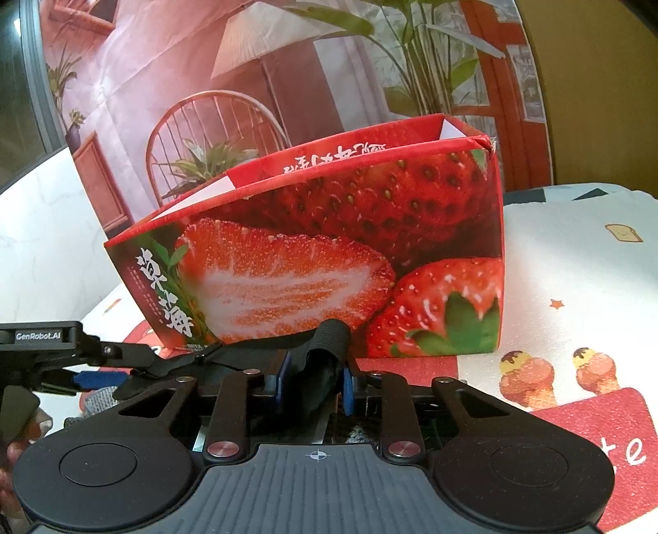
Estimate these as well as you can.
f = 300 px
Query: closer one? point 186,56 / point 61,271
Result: When point 186,56 and point 61,271 are compared by distance to the camera, the closer is point 186,56.
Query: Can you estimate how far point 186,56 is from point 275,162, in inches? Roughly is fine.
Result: A string stretched from point 275,162 to point 186,56 would measure 17 in.
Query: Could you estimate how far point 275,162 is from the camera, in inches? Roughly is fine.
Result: The picture puts point 275,162 at a depth of 15 in.
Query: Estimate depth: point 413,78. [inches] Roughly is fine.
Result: Along the camera's viewing axis, point 413,78 is 17 in out.
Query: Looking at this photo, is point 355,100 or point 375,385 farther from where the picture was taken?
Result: In this photo, of point 355,100 and point 375,385, the more distant one is point 355,100.
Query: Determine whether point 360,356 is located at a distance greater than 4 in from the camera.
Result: yes
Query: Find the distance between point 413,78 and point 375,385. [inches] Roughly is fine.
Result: Measured point to point, point 413,78 and point 375,385 are 22 in apart.
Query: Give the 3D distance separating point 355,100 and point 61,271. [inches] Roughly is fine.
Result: The distance from point 355,100 to point 61,271 is 47 in.
